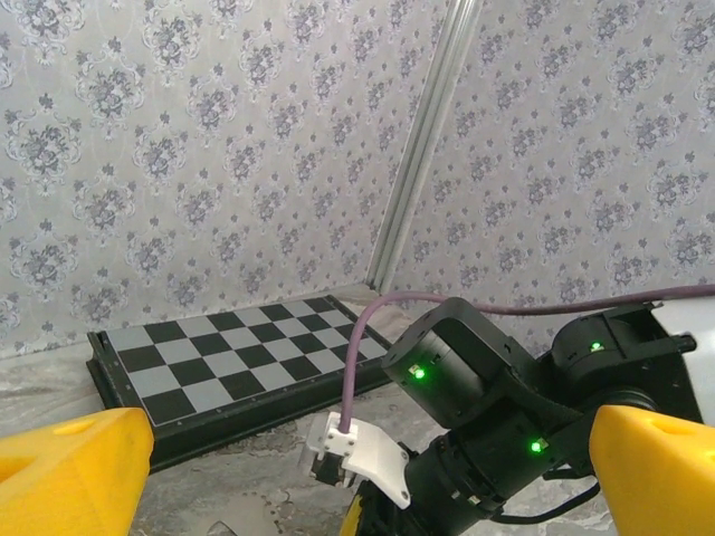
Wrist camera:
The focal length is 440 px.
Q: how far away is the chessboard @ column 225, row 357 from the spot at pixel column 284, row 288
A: Somewhere around 11.2in.
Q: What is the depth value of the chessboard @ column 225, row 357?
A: Looks like 20.2in.
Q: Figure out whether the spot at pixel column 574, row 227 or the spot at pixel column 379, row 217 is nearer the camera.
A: The spot at pixel column 574, row 227 is closer.
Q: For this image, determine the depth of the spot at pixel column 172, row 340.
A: 20.4in from the camera.
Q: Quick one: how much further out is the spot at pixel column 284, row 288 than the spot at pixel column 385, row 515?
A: The gap is 19.3in.
